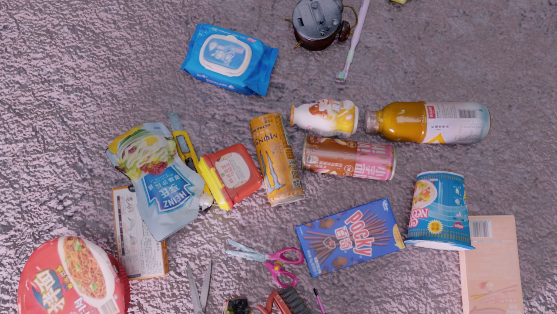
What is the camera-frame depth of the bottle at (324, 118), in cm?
65.4
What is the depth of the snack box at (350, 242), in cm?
64.2
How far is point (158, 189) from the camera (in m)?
0.625
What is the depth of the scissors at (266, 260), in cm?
64.5
